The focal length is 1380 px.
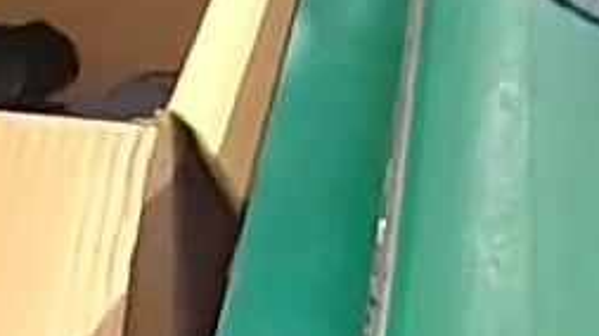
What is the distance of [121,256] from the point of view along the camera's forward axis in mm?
554

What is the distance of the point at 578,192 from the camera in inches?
22.70

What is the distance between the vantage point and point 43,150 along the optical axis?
0.564m

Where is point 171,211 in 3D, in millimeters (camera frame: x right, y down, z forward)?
(-57, 20, 618)

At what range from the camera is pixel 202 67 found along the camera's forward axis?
3.162 ft

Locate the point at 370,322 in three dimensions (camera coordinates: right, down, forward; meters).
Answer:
(0.025, 0.055, 0.490)

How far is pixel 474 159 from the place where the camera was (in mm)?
582

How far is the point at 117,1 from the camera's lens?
3.242 ft

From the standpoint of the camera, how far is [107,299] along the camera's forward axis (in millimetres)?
555

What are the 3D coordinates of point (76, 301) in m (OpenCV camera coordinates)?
(-0.092, 0.055, 0.569)

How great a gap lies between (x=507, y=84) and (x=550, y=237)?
98 millimetres

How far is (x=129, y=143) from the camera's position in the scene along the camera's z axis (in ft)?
1.854

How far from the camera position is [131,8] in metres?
0.982
